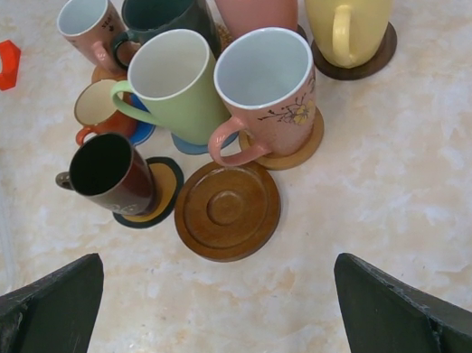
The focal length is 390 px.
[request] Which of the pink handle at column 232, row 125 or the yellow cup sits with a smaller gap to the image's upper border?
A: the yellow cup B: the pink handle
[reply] A
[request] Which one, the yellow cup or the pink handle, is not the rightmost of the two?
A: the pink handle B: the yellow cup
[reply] A
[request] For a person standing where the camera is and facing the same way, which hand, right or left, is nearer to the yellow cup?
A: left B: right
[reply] B
